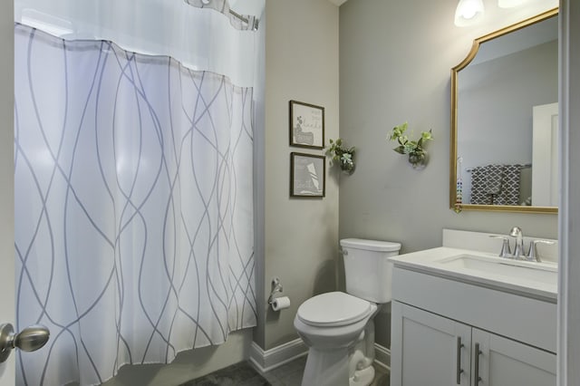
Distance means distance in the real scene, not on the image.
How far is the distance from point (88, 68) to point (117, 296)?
3.47 ft

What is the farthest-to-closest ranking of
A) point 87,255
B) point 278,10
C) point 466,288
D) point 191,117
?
point 278,10
point 191,117
point 87,255
point 466,288

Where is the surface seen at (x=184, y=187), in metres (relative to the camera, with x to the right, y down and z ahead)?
(-0.58, -0.03, 1.55)

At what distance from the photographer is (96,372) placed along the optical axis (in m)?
1.27

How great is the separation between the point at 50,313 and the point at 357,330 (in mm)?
1409

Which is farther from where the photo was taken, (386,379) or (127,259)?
(386,379)

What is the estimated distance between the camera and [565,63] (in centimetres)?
42

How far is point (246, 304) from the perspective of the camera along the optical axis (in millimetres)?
1832

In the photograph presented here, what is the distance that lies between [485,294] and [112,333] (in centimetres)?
157

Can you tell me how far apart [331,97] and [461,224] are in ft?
4.27

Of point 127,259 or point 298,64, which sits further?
point 298,64

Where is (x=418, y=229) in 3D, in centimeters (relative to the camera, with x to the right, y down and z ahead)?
(80, 23, 175)

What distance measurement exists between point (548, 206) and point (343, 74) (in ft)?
5.19

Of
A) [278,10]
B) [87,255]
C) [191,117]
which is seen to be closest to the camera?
[87,255]

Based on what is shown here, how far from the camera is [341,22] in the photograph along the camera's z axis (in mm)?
2264

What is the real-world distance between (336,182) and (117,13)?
1.69 m

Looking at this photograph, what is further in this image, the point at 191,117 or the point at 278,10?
the point at 278,10

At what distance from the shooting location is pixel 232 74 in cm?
178

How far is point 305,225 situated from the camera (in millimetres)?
2053

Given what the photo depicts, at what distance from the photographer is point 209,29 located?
1632 mm

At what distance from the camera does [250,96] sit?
1852 millimetres

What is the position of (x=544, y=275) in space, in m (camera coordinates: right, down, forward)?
(1.05, 0.34, 1.16)

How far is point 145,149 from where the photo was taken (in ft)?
4.66
